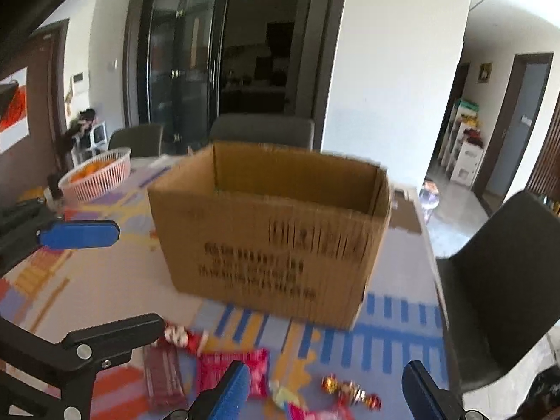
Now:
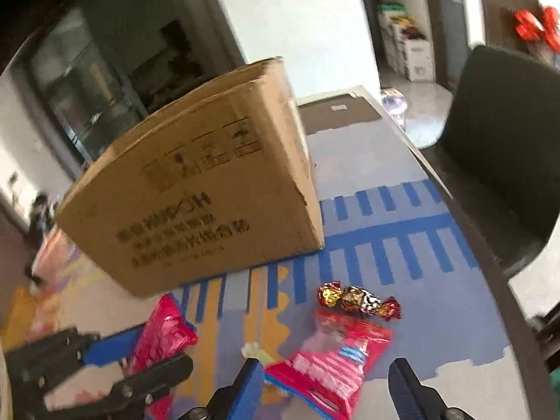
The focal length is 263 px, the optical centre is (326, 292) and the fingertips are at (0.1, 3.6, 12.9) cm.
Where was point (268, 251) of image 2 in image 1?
[313, 316]
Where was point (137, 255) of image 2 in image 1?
[209, 265]
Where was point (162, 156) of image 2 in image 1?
[291, 223]
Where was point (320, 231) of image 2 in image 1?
[356, 319]
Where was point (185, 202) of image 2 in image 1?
[283, 259]
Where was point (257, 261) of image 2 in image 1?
[299, 317]
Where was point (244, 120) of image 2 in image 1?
[363, 241]
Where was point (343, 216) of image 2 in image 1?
[370, 311]
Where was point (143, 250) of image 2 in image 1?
[219, 266]
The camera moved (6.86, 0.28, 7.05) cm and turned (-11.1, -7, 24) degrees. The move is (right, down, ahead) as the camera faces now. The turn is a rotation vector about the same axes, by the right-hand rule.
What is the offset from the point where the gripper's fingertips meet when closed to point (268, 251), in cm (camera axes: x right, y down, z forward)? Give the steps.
In image 1: (313, 316)
Lens distortion: small
Without the rotation = (313, 316) rotated by (11.1, 7, -24) degrees = (345, 263)
Parallax in x = 345 − 268 = 77 px
Pixels from centre = 345 − 326 = 19 px
Depth = (focal length × move right − pixels from centre × move ahead) ÷ parallax = (263 × 6.86 − 19 × 7.05) ÷ 77 = (1804.18 − 133.95) ÷ 77 = 1670.23 ÷ 77 = 21.7 cm
Right of the camera ≈ -4.9 cm
Down from the camera ≈ -3.5 cm
From the fingertips = (right, down, depth) − fingertips = (-4.9, -3.5, 21.7) − (0.1, 3.6, 12.9) = (-5.0, -7.1, 8.8) cm
Between the fingers? no
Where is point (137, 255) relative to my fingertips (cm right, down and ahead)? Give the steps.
In image 1: (209, 265)
Lens distortion: too large to triangulate
Depth ≈ 18.9 cm
Right of the camera ≈ -16.9 cm
Down from the camera ≈ -3.4 cm
From the fingertips = (right, down, depth) − fingertips = (-16.9, -3.4, 18.9) − (0.1, 3.6, 12.9) = (-17.0, -7.0, 6.0) cm
Between the fingers? no
